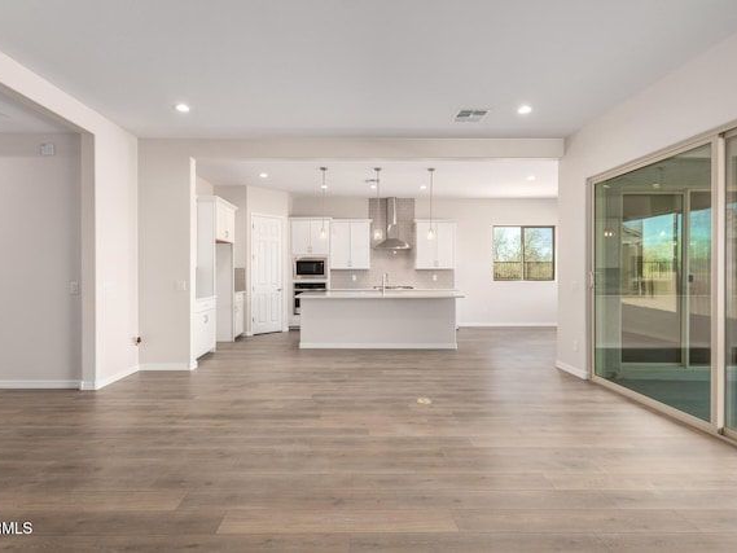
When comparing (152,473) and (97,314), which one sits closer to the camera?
(152,473)

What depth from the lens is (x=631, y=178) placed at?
420 centimetres

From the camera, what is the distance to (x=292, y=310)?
8.76m

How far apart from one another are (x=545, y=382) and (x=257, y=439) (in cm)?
326

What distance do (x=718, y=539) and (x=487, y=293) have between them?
7711 millimetres

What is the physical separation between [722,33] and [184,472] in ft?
15.1

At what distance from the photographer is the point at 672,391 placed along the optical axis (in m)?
3.66

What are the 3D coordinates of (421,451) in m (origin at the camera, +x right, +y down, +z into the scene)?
(0.36, 1.19, 2.83)

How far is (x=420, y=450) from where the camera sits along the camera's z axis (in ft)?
9.36

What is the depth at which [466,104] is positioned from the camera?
162 inches

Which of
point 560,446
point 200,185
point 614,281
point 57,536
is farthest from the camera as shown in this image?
point 200,185

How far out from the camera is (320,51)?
10.2ft

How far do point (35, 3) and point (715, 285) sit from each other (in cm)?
503

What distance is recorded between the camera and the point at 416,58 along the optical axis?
10.6 feet

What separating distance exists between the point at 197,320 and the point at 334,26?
13.7 ft

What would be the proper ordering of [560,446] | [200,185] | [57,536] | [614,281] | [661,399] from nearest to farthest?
1. [57,536]
2. [560,446]
3. [661,399]
4. [614,281]
5. [200,185]

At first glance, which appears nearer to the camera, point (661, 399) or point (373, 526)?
point (373, 526)

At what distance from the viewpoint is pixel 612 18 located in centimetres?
275

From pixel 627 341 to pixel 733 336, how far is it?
1216mm

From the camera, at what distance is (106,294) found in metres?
4.45

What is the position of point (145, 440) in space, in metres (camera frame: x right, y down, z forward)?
(-1.62, 1.19, 2.94)

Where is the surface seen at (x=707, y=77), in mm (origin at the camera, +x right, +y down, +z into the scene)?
(2557, -1507, 3210)

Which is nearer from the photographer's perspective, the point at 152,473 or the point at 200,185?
the point at 152,473
